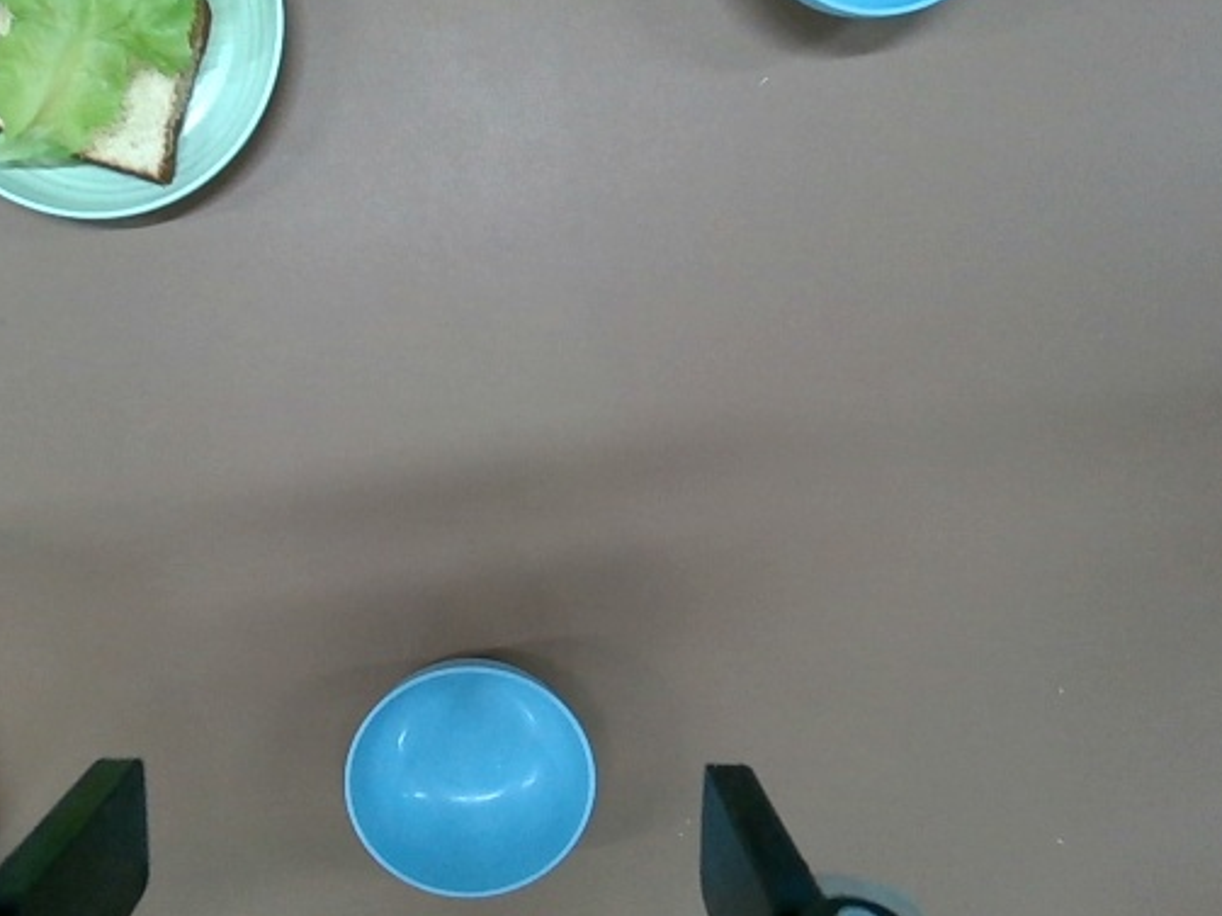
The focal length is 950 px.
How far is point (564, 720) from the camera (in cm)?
51.6
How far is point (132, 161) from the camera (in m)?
0.48
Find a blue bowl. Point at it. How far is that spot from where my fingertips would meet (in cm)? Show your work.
Where the fingertips would meet: at (429, 784), depth ≈ 16.4 cm
Blue bowl: at (472, 764), depth ≈ 54.3 cm
Forward = object depth − fingertip depth = 54.3 − 16.4 = 37.9 cm
Right of the fingertips ≈ 0.1 cm
Down from the fingertips ≈ 13.2 cm
Distance = √(forward² + right² + down²) = √(37.9² + 0.1² + 13.2²) = 40.1 cm
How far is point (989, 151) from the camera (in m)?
0.50
